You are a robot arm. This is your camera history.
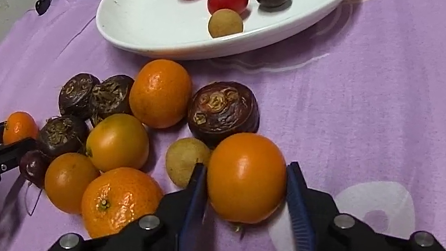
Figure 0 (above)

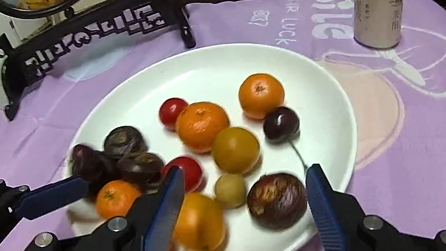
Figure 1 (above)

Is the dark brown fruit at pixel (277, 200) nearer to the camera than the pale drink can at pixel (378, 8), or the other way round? The dark brown fruit
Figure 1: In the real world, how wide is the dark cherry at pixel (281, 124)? 3.1 centimetres
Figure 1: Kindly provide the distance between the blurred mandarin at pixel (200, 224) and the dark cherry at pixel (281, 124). 10.0 centimetres
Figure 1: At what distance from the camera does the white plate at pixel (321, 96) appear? 23.4 centimetres
